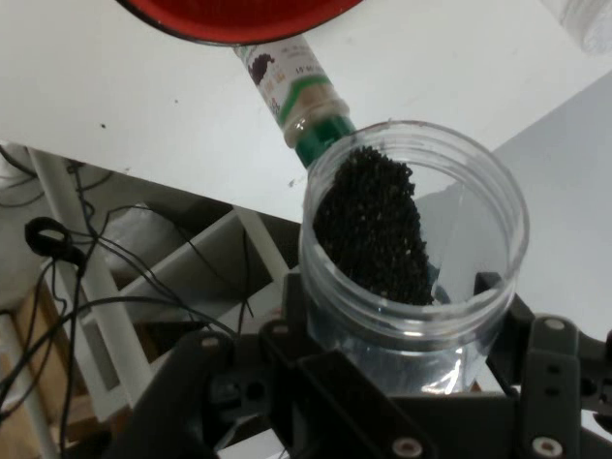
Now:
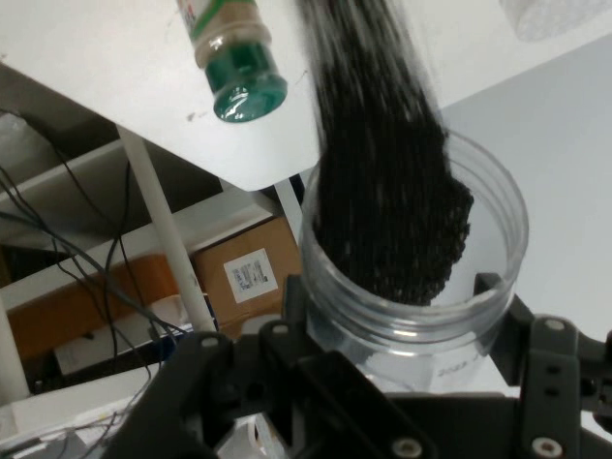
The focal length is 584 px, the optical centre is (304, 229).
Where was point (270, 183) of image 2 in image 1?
hidden
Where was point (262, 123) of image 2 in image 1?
hidden
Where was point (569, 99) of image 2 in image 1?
out of view
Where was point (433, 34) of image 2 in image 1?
[509, 57]
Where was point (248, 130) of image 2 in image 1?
hidden
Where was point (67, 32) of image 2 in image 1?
[177, 137]
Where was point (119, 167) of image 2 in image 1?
[236, 235]
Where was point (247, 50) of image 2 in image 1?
[328, 124]
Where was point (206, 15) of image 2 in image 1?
[288, 102]
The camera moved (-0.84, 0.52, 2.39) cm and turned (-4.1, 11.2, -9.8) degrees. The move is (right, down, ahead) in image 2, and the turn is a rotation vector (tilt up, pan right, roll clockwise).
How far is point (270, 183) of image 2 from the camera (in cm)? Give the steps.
In image 1: hidden, so can't triangulate
Estimated depth ≈ 76.4 cm
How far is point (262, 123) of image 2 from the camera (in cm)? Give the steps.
In image 1: hidden, so can't triangulate
Estimated depth ≈ 56.6 cm
